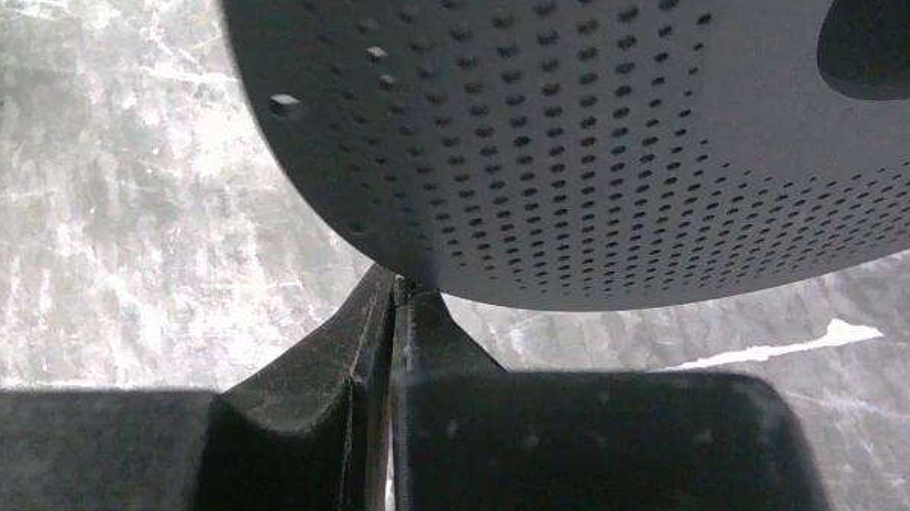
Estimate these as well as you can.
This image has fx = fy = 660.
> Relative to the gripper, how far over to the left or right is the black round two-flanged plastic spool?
About 3.1 cm right.
